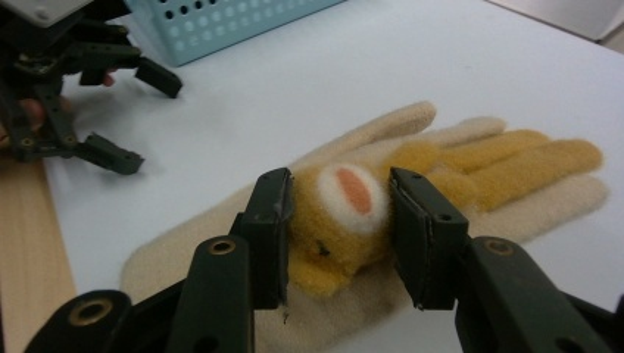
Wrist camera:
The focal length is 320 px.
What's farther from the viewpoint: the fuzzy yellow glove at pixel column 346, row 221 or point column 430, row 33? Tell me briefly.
My answer is point column 430, row 33.
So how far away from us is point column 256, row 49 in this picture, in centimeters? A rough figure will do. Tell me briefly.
Looks like 35 cm.
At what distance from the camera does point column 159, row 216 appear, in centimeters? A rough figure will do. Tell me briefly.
23 cm, roughly.
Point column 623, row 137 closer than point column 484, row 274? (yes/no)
no
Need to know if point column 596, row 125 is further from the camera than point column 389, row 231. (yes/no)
yes
